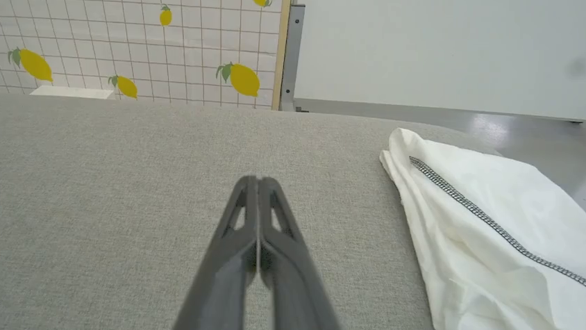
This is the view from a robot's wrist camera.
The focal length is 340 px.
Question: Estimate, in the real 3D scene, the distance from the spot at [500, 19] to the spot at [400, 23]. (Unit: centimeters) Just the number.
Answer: 28.3

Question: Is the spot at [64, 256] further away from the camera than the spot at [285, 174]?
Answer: No

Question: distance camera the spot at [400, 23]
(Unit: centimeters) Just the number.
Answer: 104.4

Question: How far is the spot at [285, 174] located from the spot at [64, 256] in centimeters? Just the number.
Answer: 19.8

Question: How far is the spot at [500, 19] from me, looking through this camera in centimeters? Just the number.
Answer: 105.5

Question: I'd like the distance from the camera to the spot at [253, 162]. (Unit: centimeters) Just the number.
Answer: 34.5

